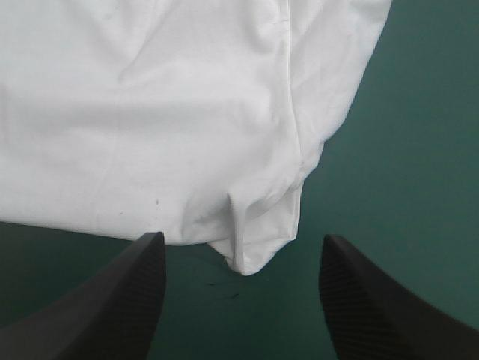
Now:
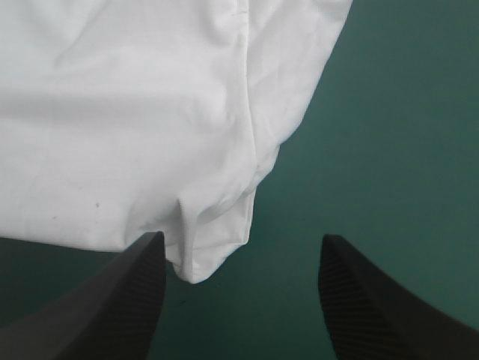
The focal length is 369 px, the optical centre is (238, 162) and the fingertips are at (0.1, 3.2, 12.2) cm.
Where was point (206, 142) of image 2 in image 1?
[253, 142]
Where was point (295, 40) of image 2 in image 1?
[336, 42]
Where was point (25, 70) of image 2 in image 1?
[92, 85]
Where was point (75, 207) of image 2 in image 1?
[138, 204]
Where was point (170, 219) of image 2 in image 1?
[221, 213]
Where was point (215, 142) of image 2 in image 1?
[261, 141]
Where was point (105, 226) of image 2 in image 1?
[164, 221]
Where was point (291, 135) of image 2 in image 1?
[335, 133]
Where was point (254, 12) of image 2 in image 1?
[296, 19]
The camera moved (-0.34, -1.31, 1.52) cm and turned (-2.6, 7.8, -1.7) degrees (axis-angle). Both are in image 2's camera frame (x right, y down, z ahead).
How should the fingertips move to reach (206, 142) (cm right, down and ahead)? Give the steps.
Match in image 1: (253, 142)
Lens distortion: small
Corrected for the turn = (253, 142) rotated by (2.6, -7.8, 1.7) degrees = (203, 125)
Shift in y = 125 - 142 = -17 px
Pixels from centre = 125 - 162 = -37 px
Depth = (focal length · move down - pixels from centre · move ahead) / shift = (369 · (-1.31) - (-37) · 1.52) / (-17) = (-483.39 - (-56.24)) / (-17) = -427.15 / (-17) = 25.1 cm
Right of the camera = (x - centre x) · depth / focal length = (206 - 238) · 25.1 / 369 = -2.2 cm
Down from the camera = (y - centre y) · depth / focal length = (142 - 162) · 25.1 / 369 = -1.4 cm
Offset = (right, down, depth) - fingertips = (-2.2, -1.4, 25.1) - (0.1, 3.2, 12.2) = (-2.3, -4.6, 12.9) cm
Between the fingers? no
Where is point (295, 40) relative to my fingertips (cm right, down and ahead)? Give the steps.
Match in image 1: (336, 42)
Lens distortion: small
Corrected for the turn = (336, 42) rotated by (2.6, -7.8, 1.7) degrees = (289, 29)
Shift in y = 29 - 40 = -11 px
Pixels from centre = 29 - 162 = -133 px
Depth = (focal length · move down - pixels from centre · move ahead) / shift = (369 · (-1.31) - (-133) · 1.52) / (-11) = (-483.39 - (-202.16)) / (-11) = -281.23 / (-11) = 25.6 cm
Right of the camera = (x - centre x) · depth / focal length = (295 - 238) · 25.6 / 369 = 4.0 cm
Down from the camera = (y - centre y) · depth / focal length = (40 - 162) · 25.6 / 369 = -8.5 cm
Offset = (right, down, depth) - fingertips = (4.0, -8.5, 25.6) - (0.1, 3.2, 12.2) = (3.9, -11.7, 13.4) cm
Between the fingers? no
